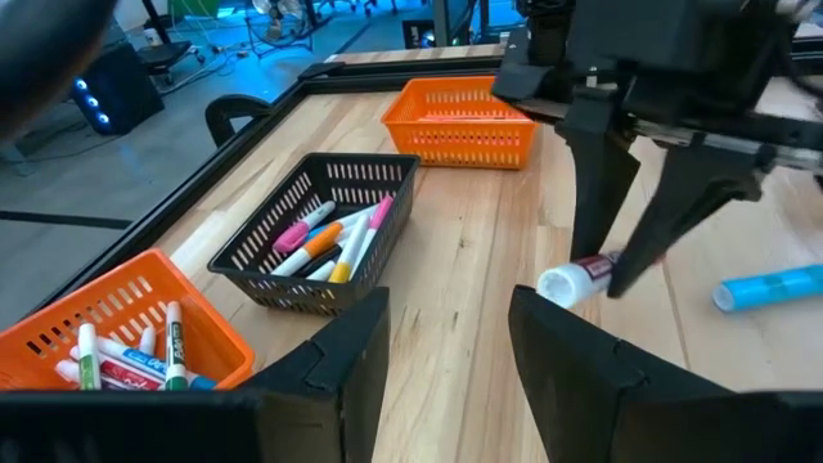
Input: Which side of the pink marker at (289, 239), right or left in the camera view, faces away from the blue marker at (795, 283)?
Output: left
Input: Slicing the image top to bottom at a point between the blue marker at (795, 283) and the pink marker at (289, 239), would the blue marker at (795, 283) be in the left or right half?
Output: right
